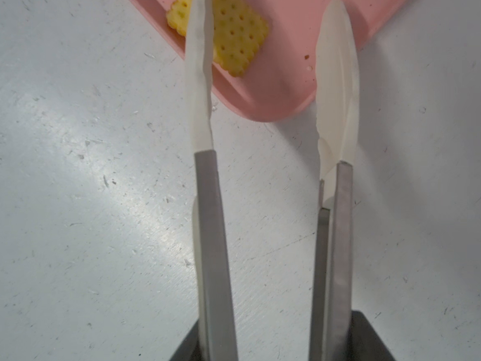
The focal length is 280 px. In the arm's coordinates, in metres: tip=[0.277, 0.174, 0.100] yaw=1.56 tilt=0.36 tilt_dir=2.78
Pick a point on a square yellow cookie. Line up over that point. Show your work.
Square yellow cookie: at (239, 30)
Where the gripper would land: (247, 238)
Error right in the picture ≈ -0.007 m
Error up in the picture ≈ 0.113 m
Picture right, in the arm's axes = (cos(yaw), sin(yaw)) = (cos(1.56), sin(1.56)) = (0.011, 1.000)
Picture up, in the arm's axes = (-sin(yaw), cos(yaw)) = (-1.000, 0.011)
Move = error right × picture right + error up × picture up = -0.007 × (0.011, 1.000) + 0.113 × (-1.000, 0.011) = (-0.113, -0.006) m
Goal = tip + move = (0.277, 0.174) + (-0.113, -0.006) = (0.164, 0.168) m
Length of the move = √((-0.113)² + (-0.006)²) = 0.113 m
Lined up to begin with (within 0.02 m)? 0.113 ≥ 0.02, so no
